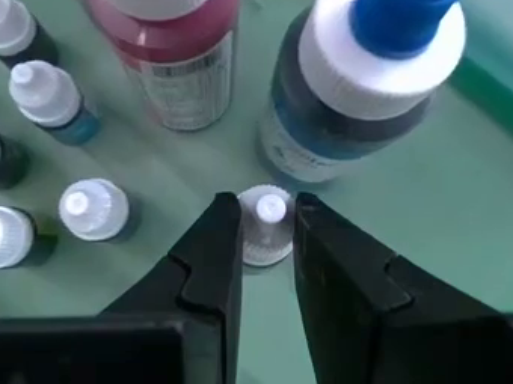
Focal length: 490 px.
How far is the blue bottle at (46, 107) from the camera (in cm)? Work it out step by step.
Actual size ≈ 1.7 cm
Endpoints: (30, 119), (76, 86)
Size in the image = √((76 − 30)² + (119 − 86)²) = 57 px
Depth = focal length × actual size ÷ size in the image = 490 × 1.7 ÷ 57 = 14.6 cm
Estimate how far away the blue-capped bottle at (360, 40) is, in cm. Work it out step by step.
Actual size ≈ 2.7 cm
Endpoints: (315, 2), (429, 98)
Size in the image = √((429 − 315)² + (98 − 2)²) = 149 px
Depth = focal length × actual size ÷ size in the image = 490 × 2.7 ÷ 149 = 8.9 cm
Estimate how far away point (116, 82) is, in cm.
18.9
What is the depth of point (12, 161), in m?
0.166
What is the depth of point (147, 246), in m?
0.174
